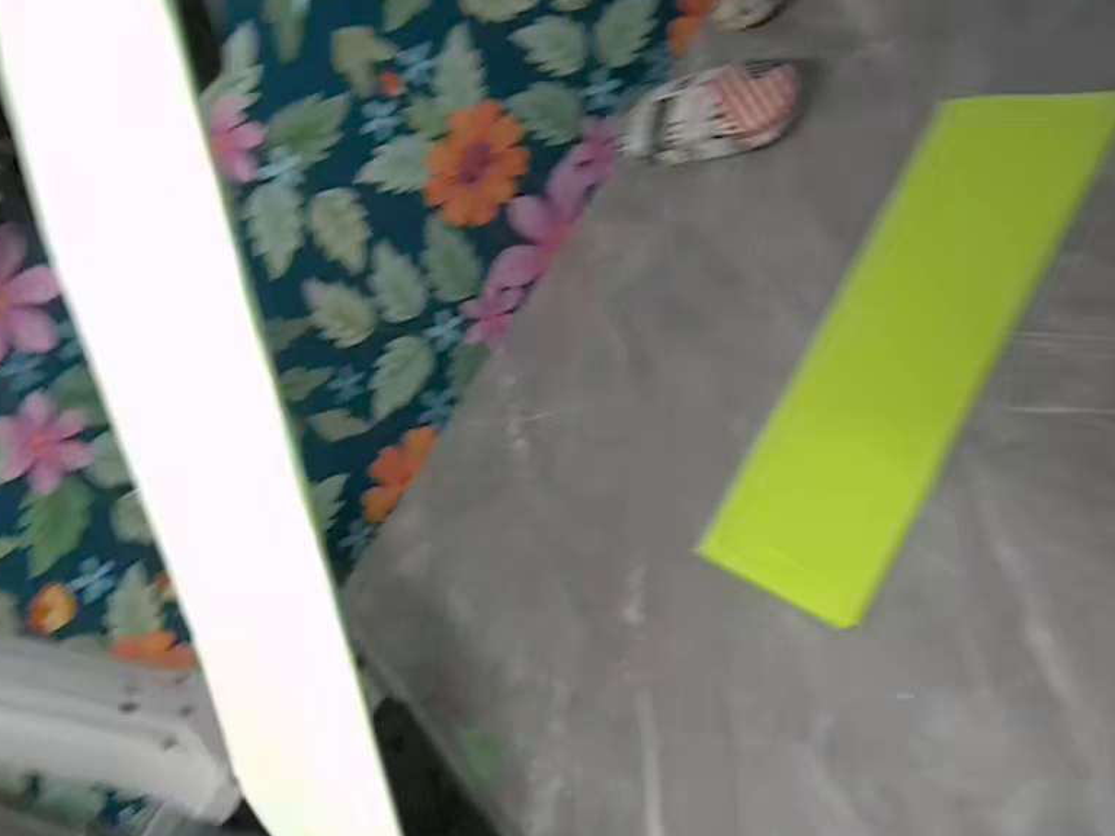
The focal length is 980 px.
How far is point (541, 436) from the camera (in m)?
0.725
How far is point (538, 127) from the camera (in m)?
0.881
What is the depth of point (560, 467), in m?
0.693
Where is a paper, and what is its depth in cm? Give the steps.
Location: (827, 493)
Edges: (775, 593), (1042, 98)
Apparent size = √((1042 - 775)² + (593 - 98)²) = 562 px
Physical size ≈ 29.6 cm
Depth = focal length × physical size / apparent size = 980 × 29.6 / 562 = 51.6 cm
